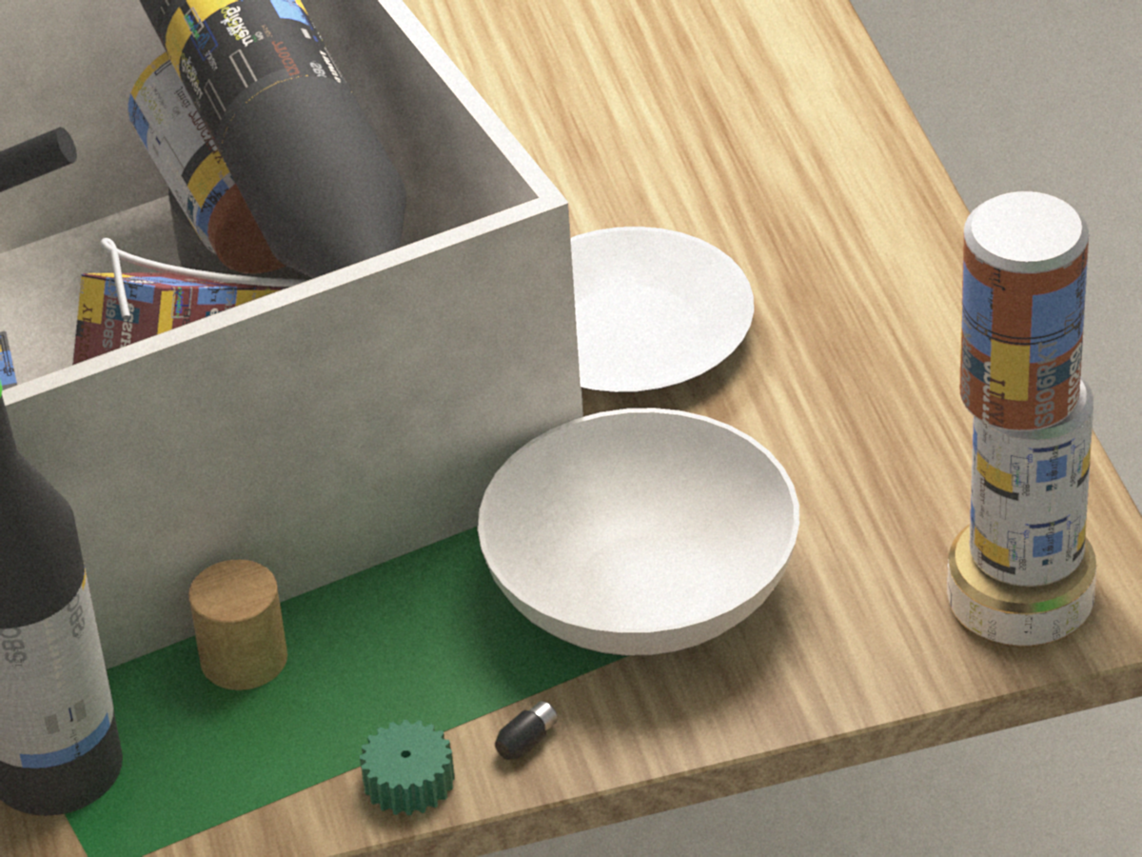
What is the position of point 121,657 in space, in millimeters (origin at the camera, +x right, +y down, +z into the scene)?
(-262, 133, 2090)

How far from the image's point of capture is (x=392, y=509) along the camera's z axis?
2.121 meters

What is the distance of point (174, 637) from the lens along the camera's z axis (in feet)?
6.892

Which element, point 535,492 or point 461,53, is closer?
point 535,492

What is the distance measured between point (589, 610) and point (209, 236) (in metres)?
0.353

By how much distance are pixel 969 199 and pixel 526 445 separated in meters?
1.739

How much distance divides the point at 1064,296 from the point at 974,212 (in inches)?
2.62

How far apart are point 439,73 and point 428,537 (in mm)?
276

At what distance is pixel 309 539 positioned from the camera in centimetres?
210.4

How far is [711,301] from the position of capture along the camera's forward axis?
2.289m

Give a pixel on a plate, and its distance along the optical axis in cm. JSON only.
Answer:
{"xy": [654, 307], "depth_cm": 229.7}

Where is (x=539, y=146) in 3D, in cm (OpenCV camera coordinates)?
(-2.2, -19.1, 243.2)

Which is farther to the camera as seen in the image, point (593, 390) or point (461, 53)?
point (461, 53)

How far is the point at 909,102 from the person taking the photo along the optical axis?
12.856 ft

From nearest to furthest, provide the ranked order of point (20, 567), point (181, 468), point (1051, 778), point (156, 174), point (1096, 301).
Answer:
point (20, 567) → point (181, 468) → point (156, 174) → point (1051, 778) → point (1096, 301)

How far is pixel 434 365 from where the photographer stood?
206.5 centimetres

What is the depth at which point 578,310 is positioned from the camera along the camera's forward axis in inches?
90.48

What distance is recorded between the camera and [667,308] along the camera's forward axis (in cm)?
229.5
